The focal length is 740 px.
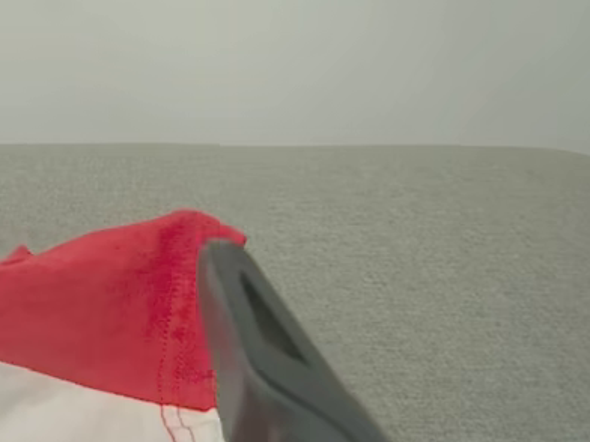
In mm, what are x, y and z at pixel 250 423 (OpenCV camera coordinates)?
(-5, 24, 89)

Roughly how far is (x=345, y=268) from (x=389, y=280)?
0.02 meters

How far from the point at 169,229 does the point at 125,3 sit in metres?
0.41

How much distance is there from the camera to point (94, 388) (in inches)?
7.93

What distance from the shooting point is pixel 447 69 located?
0.66 meters

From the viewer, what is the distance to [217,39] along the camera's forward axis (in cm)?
61.1

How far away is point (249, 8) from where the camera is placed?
0.61 m

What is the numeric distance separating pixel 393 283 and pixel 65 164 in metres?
0.20

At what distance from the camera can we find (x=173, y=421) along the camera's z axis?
0.665 ft

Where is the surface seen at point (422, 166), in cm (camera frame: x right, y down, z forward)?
(7.3, -3.3, 48.6)

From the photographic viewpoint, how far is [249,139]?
0.66 m

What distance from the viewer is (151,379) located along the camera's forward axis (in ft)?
0.69

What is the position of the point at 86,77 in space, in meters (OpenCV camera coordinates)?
(-0.171, -0.122, 0.601)

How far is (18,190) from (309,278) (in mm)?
165

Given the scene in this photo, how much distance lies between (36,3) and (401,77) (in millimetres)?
305

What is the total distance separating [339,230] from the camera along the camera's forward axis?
38.5cm

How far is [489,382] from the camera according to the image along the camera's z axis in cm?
29.5

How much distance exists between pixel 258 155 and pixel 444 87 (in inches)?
9.82
